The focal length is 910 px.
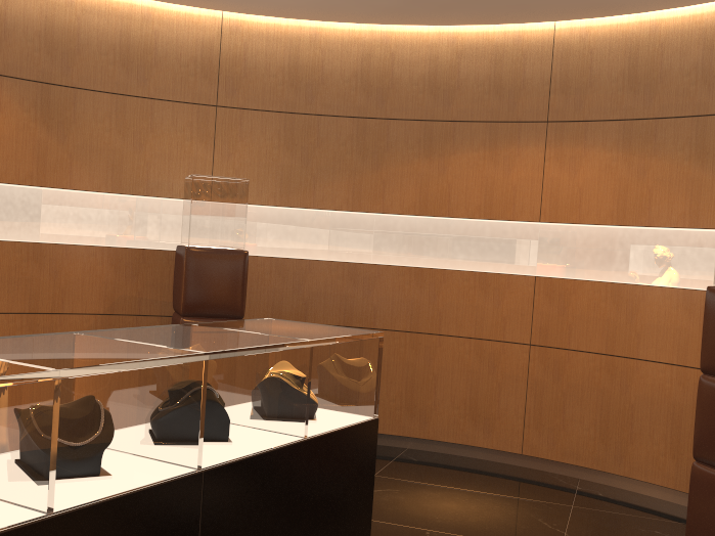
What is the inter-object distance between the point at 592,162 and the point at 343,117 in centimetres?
195

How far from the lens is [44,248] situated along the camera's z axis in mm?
6517

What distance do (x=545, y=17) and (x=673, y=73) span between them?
38.7 inches

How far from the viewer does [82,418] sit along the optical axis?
7.70 ft

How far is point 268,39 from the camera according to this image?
7.14m

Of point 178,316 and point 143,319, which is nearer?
point 178,316

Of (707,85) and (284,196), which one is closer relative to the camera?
(707,85)

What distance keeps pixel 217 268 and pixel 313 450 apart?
3.02 metres

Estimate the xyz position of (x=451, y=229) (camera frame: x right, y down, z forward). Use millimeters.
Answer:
(729, -298, 7093)

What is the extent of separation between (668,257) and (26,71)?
183 inches

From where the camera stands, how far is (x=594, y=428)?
656 centimetres

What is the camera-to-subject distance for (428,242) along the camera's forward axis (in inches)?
281

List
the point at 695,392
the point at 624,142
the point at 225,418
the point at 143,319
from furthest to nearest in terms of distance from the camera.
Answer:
the point at 143,319
the point at 624,142
the point at 695,392
the point at 225,418

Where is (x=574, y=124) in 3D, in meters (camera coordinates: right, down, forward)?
(1.58, -1.05, 6.70)

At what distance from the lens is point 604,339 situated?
654 cm

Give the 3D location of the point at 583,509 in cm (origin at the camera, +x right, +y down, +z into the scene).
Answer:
(144, 155, 585)

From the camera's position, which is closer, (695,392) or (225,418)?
(225,418)

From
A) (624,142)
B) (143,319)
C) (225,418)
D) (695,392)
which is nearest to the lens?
(225,418)

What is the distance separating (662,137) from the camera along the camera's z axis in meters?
6.30

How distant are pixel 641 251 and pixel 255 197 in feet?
9.59

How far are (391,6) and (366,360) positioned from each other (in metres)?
3.56

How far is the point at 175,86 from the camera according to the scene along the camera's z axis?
6953 mm

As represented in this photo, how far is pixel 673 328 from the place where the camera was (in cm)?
620
